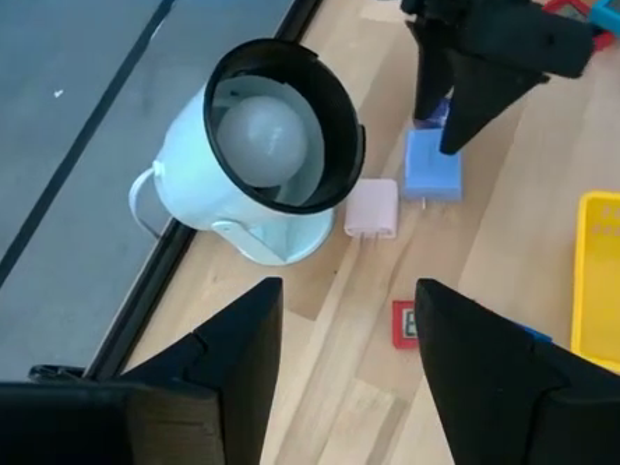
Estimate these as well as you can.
the blue block at (x=433, y=169) approach depth from the fingertips:
26.4 centimeters
the blue block at (x=433, y=169) lateral position vs fingertips:
Right by 9.3 centimeters
